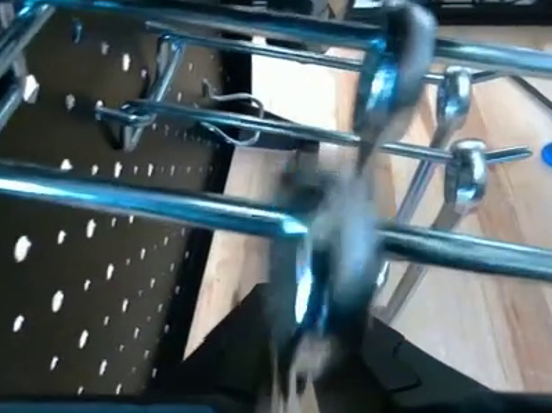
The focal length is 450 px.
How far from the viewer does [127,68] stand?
0.156 meters

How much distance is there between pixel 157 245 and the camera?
0.714 ft

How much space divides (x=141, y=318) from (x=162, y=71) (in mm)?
114

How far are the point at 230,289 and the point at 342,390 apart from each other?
0.242 m

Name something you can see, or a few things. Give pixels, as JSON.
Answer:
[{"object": "wire hooks", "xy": [157, 202]}]

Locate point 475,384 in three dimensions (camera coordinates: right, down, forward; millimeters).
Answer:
(27, 24, 61)

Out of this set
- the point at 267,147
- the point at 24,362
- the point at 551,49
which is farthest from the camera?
the point at 551,49

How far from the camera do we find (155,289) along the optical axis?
0.226 metres

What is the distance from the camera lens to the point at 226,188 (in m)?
0.374

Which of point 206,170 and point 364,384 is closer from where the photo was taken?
point 364,384

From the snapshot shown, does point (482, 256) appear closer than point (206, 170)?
Yes

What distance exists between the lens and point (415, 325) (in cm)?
29.1

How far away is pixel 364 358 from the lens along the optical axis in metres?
0.068

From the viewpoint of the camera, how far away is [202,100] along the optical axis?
27.2cm

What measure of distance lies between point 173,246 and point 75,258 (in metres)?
0.110

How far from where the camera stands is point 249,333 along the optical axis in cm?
7.5

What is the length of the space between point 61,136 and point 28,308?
0.048 metres

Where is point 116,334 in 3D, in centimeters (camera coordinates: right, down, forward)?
(-6.6, 5.4, 18.1)
